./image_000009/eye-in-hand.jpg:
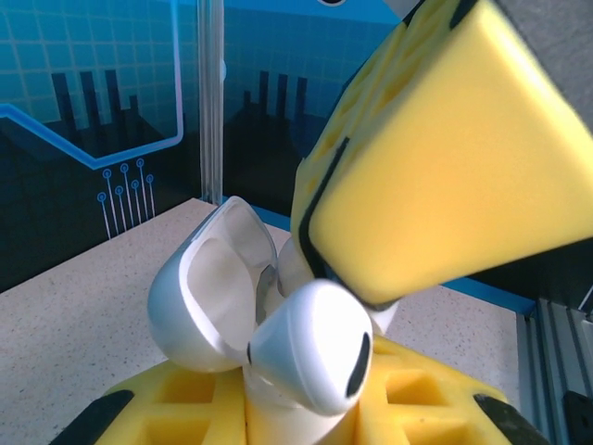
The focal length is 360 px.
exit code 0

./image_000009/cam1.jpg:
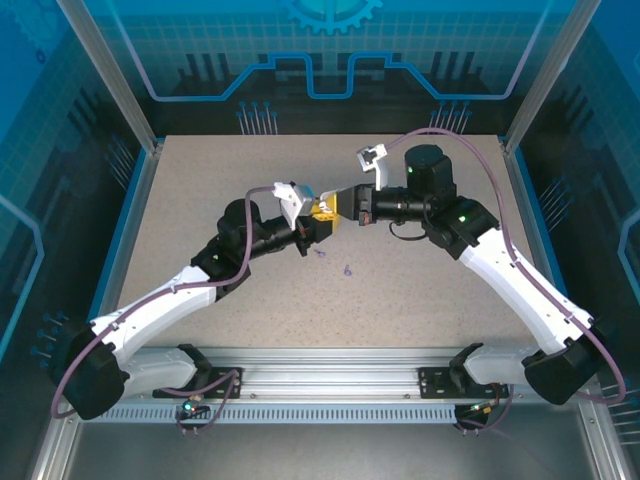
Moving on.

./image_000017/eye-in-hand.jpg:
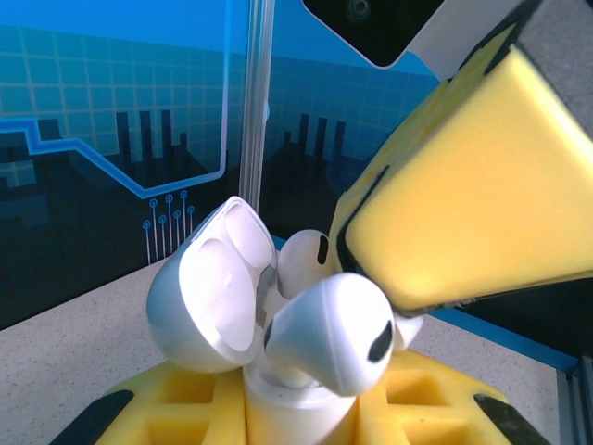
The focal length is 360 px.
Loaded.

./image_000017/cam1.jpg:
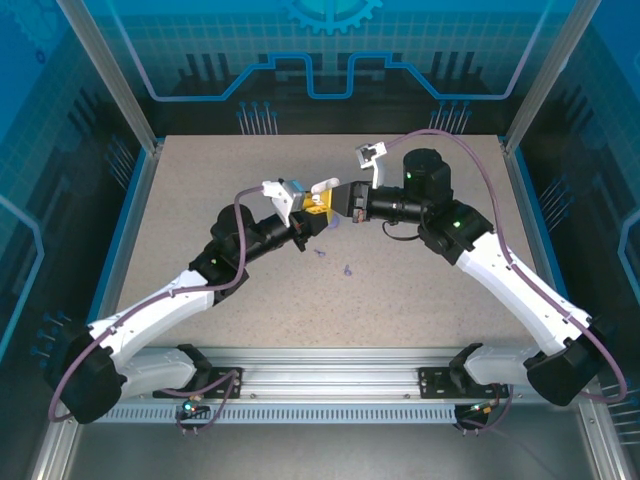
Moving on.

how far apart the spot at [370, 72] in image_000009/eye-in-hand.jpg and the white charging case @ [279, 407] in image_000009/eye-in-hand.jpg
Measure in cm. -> The distance separating the spot at [370, 72] in image_000009/eye-in-hand.jpg and the white charging case @ [279, 407] in image_000009/eye-in-hand.jpg is roughly 6.9 cm.
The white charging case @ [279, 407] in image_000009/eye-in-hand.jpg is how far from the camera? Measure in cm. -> The distance between the lens and the white charging case @ [279, 407] in image_000009/eye-in-hand.jpg is 5.7 cm.
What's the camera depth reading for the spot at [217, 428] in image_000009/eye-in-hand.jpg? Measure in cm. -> Relative to the camera, the spot at [217, 428] in image_000009/eye-in-hand.jpg sits at a depth of 5.3 cm.
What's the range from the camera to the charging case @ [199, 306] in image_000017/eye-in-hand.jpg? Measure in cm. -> From the lens, the charging case @ [199, 306] in image_000017/eye-in-hand.jpg is about 5.4 cm away.
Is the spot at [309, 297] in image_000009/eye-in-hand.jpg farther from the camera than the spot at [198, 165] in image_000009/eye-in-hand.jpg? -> Nope
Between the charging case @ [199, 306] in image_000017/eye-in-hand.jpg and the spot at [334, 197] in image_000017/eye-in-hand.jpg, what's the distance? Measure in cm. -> The straight-line distance between the charging case @ [199, 306] in image_000017/eye-in-hand.jpg and the spot at [334, 197] in image_000017/eye-in-hand.jpg is 75.2 cm.
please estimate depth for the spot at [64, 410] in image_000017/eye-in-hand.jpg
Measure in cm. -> The z-distance from the camera to the spot at [64, 410] in image_000017/eye-in-hand.jpg is 41.9 cm.
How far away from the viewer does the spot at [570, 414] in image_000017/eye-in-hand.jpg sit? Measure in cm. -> The spot at [570, 414] in image_000017/eye-in-hand.jpg appears at a camera distance of 50.1 cm.
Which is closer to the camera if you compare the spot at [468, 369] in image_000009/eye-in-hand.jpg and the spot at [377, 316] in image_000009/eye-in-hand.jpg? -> Between the spot at [468, 369] in image_000009/eye-in-hand.jpg and the spot at [377, 316] in image_000009/eye-in-hand.jpg, the one more in the foreground is the spot at [377, 316] in image_000009/eye-in-hand.jpg.
